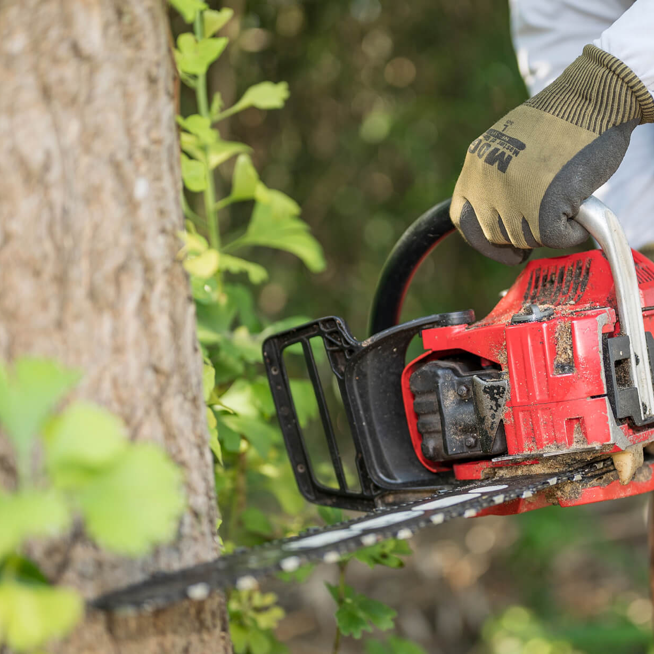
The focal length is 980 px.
Seen from the camera, the work glove at (549, 158) lies at a depth of 28.5 in.
The distance between the lens and the red chainsaw is 27.7 in.
The camera is separated from pixel (127, 494) by 18.5 in.
Compared with pixel (158, 404), pixel (524, 363) is farther from the lens by 4.4 in.
As the crow flies, the red chainsaw at (506, 402) to the work glove at (549, 158) is 7.2 in.
In this image, the depth of pixel (652, 38) is roughly 28.1 in.
